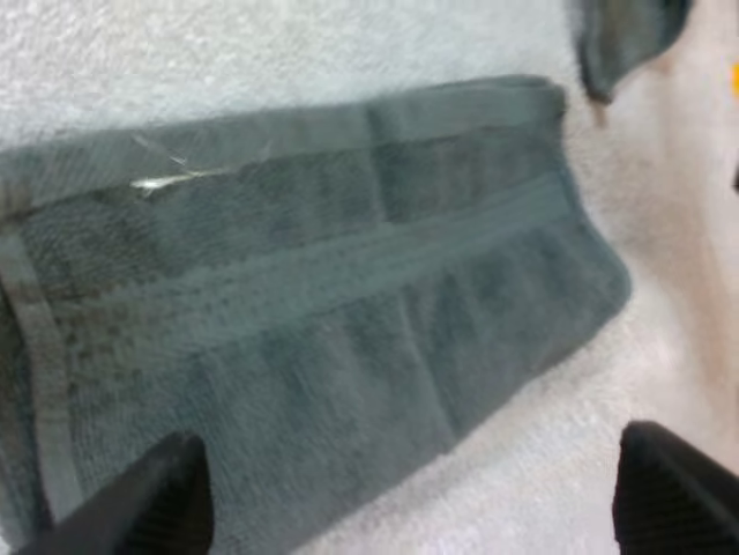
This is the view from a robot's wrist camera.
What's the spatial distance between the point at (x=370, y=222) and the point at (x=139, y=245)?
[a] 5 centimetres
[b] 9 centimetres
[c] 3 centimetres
[b] 9 centimetres
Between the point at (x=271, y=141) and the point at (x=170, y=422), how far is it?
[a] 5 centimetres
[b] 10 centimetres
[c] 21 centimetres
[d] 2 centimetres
[b] 10 centimetres
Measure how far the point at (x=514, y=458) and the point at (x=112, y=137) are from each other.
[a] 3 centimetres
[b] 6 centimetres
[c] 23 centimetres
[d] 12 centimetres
[c] 23 centimetres
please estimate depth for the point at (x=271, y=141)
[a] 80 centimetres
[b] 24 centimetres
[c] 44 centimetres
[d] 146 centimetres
[b] 24 centimetres
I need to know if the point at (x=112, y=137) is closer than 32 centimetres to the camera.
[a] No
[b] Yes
[b] Yes
